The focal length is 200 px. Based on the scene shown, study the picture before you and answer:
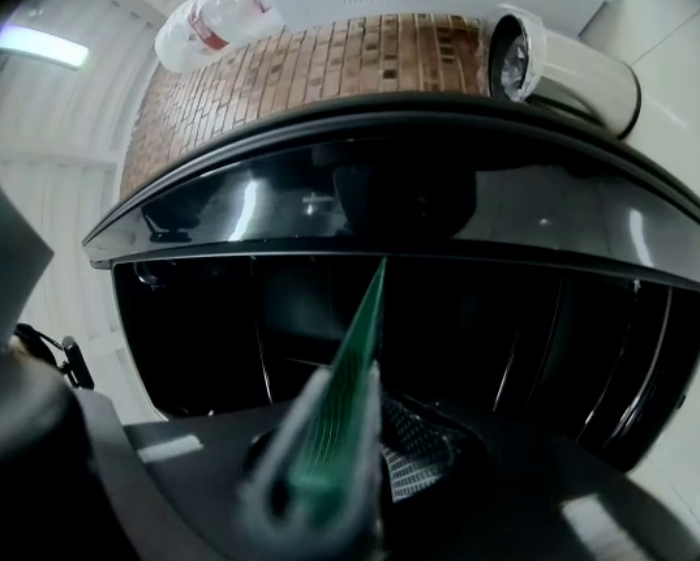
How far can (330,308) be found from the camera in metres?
0.428

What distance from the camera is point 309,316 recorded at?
1.469 ft

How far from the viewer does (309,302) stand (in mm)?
441

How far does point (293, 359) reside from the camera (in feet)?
1.578
